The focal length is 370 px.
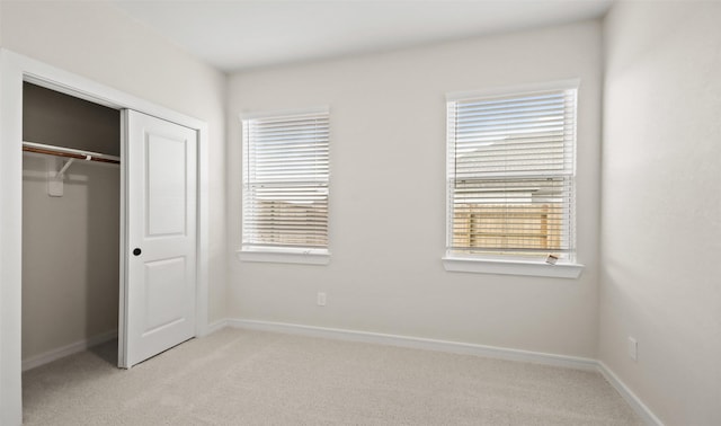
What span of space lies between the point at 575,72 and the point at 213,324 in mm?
3873

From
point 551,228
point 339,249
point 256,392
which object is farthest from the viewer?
point 339,249

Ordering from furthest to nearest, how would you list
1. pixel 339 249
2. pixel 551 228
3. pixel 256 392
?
pixel 339 249, pixel 551 228, pixel 256 392

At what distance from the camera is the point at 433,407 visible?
2279 millimetres

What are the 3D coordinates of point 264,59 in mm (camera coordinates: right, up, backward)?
(-909, 1452, -3496)

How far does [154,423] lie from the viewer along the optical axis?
2.08 m

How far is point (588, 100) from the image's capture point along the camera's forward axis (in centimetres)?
280

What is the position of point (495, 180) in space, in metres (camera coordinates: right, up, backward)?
(1.11, 0.26, -3.05)

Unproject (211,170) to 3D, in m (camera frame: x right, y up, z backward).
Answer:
(-1.46, 0.41, -3.63)

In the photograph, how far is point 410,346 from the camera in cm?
327

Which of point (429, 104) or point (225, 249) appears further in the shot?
point (225, 249)

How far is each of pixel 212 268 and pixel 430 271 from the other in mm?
2133

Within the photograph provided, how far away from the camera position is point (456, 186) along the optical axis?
315 cm

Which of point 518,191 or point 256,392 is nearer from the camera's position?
point 256,392

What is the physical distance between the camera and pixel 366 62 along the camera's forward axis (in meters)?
3.38

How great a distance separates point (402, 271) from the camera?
10.8 feet

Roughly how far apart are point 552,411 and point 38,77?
3651mm

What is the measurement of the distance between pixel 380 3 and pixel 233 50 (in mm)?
1452

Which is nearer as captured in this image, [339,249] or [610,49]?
[610,49]

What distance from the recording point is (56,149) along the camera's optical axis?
2.55 meters

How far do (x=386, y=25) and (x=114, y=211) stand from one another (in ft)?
10.0

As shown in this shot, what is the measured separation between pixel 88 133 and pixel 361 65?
256 cm

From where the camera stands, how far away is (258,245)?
12.4 feet
